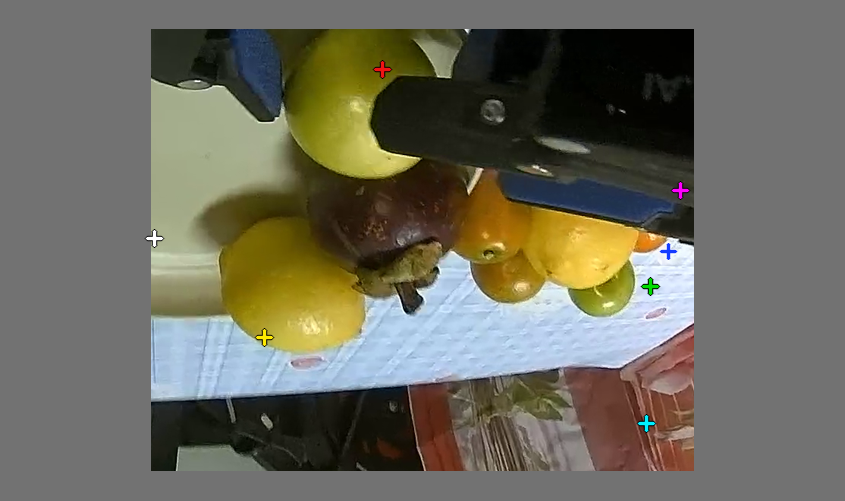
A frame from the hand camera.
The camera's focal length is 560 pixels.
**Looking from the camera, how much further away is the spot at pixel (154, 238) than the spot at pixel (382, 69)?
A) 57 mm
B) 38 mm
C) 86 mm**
C)

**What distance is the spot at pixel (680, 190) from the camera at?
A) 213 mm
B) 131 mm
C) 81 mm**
C)

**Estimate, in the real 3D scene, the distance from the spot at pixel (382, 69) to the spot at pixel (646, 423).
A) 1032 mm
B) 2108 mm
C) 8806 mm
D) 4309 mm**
A)

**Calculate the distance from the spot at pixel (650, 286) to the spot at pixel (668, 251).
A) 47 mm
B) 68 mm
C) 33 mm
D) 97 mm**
B)

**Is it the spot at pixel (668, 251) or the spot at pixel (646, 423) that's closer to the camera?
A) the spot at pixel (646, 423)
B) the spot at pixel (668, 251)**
B)

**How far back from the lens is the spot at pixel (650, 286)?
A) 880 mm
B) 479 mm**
B)

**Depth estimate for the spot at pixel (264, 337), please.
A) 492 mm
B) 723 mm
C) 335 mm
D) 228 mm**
D)

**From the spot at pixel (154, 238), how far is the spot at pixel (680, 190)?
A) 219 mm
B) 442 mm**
A)

